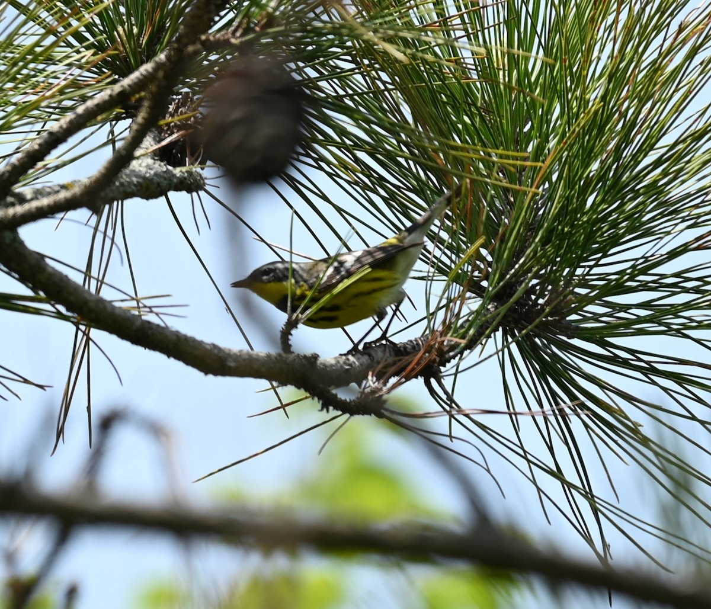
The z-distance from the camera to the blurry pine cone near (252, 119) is 15.8 inches.
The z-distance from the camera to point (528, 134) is 19.6 inches.
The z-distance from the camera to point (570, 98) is 18.3 inches.
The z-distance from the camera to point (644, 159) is 19.2 inches.
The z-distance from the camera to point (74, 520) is 10.1 inches.
